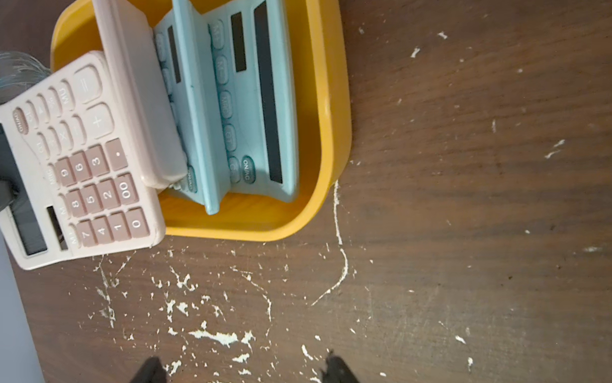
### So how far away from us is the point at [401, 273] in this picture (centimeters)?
23.0 centimeters

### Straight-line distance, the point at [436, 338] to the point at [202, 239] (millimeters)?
192 millimeters

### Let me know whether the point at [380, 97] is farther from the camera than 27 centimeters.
no

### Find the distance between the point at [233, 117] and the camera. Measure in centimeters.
22.3 centimeters

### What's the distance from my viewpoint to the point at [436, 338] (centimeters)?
23.0 centimeters

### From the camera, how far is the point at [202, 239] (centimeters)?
30.0 centimeters

